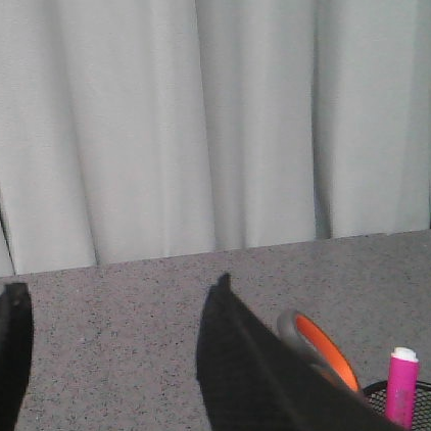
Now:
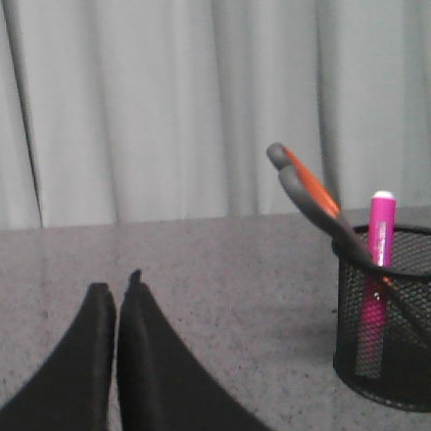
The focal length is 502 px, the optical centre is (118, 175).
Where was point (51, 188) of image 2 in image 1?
[22, 234]
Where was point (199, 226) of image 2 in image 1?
[185, 269]
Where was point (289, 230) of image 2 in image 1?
[280, 276]
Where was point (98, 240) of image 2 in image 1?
[77, 297]
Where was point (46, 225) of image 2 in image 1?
[19, 272]
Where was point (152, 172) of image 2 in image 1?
[132, 206]
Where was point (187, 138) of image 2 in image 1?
[170, 177]
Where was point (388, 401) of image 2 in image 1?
out of view
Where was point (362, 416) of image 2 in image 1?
out of view
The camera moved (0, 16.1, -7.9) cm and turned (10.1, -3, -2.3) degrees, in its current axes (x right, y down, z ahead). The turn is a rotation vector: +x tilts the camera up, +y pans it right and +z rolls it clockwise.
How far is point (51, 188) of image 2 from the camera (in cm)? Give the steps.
Match in image 1: (22, 234)
Lens distortion: small
Corrected for the turn = (22, 234) rotated by (-10.1, 3, 2.3) degrees = (42, 322)
Shift in y = 322 - 188 = 134 px
Pixels from centre = 322 - 175 = 147 px
Depth = (focal length × move down - pixels from centre × move ahead) / shift = (502 × 16.1 - 147 × (-7.9)) / 134 = (8082.2 - (-1161.3)) / 134 = 9243.5 / 134 = 69.0 cm
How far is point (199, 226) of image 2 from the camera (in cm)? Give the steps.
Match in image 1: (185, 269)
Lens distortion: small
Corrected for the turn = (185, 269) rotated by (-10.1, 3, 2.3) degrees = (210, 369)
Shift in y = 369 - 226 = 143 px
Pixels from centre = 369 - 175 = 194 px
Depth = (focal length × move down - pixels from centre × move ahead) / shift = (502 × 16.1 - 194 × (-7.9)) / 143 = (8082.2 - (-1532.6)) / 143 = 9614.8 / 143 = 67.2 cm
